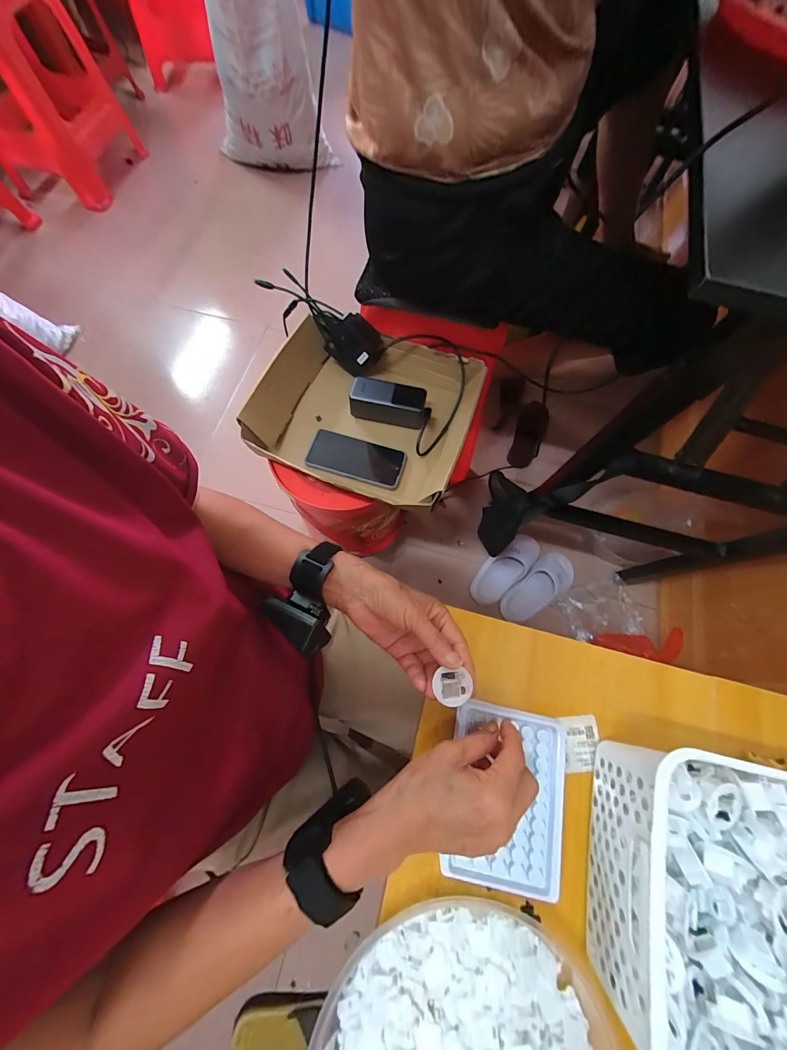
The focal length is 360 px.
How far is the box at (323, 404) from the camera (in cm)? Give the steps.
Edge pixels: (262, 374), (463, 442)
True size ≈ 37.6 cm
Apparent size = √((463 − 262)² + (442 − 374)²) = 212 px
Distance = focal length × true size / apparent size = 360 × 37.6 / 212 = 63.8 cm
